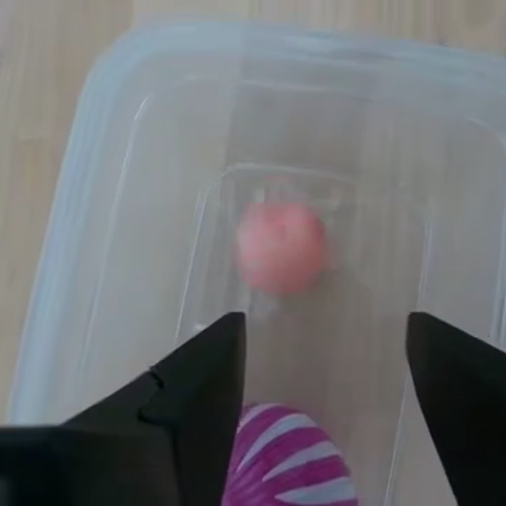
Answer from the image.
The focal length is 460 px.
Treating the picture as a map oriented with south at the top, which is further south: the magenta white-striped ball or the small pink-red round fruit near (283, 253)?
the small pink-red round fruit
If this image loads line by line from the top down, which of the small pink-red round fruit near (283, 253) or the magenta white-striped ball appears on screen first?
the small pink-red round fruit
